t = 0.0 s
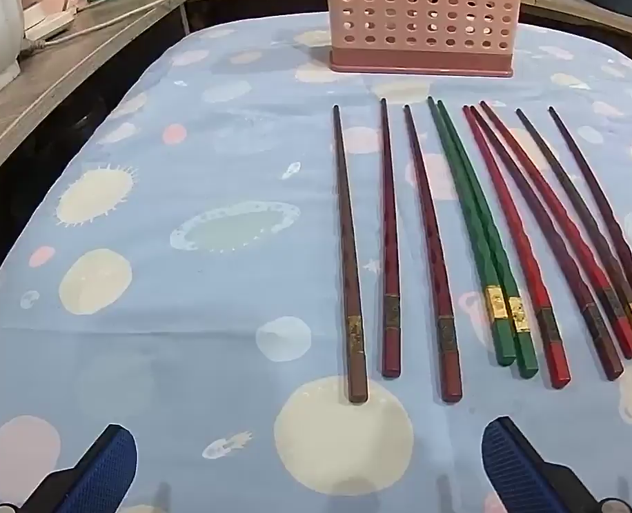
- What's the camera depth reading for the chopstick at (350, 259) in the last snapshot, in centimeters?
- 21.5 centimeters
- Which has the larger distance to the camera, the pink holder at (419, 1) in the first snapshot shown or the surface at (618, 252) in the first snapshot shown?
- the pink holder at (419, 1) in the first snapshot shown
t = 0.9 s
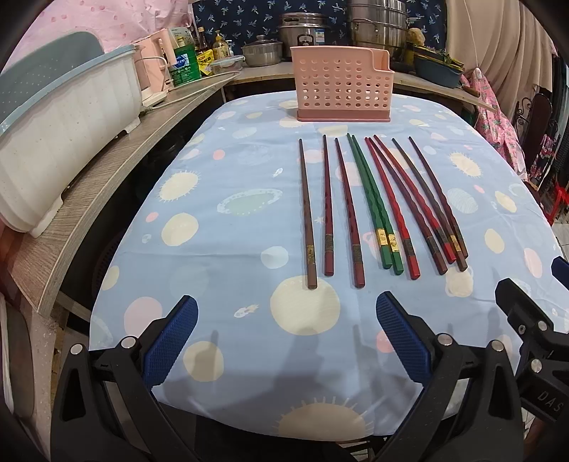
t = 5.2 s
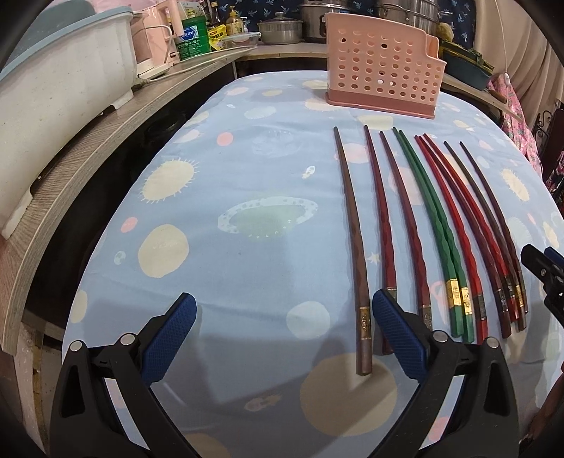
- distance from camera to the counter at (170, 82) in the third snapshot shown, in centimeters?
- 27.2 centimeters
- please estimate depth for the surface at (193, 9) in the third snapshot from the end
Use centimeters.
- 69.5 centimeters
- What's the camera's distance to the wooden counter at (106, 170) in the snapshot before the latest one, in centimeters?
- 24.1 centimeters
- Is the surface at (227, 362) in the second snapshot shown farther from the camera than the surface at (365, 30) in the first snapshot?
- no
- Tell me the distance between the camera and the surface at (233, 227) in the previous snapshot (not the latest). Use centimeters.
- 22.5 centimeters
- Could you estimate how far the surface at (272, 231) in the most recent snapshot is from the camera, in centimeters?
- 15.4 centimeters
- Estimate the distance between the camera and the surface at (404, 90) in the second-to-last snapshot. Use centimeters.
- 58.5 centimeters
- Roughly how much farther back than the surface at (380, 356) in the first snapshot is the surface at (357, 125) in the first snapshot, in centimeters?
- 12.9 centimeters
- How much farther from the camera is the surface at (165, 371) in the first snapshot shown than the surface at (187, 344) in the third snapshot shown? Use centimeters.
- 7.0 centimeters
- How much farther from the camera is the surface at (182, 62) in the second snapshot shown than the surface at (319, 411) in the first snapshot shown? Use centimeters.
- 39.4 centimeters
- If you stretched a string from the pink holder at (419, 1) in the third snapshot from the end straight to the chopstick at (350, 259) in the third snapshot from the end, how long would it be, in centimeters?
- 27.0 centimeters
